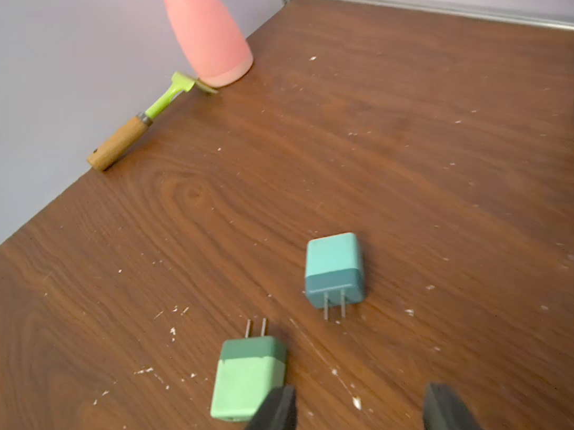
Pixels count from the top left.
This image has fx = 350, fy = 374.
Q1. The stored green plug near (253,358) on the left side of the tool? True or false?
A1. true

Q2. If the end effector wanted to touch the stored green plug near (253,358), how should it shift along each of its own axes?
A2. left 0.060 m, down 0.103 m, forward 0.105 m

